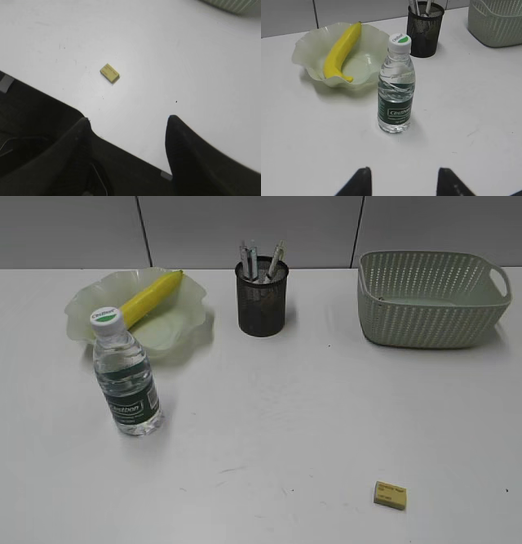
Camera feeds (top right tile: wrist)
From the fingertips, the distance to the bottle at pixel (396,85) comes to 26.8 centimetres.
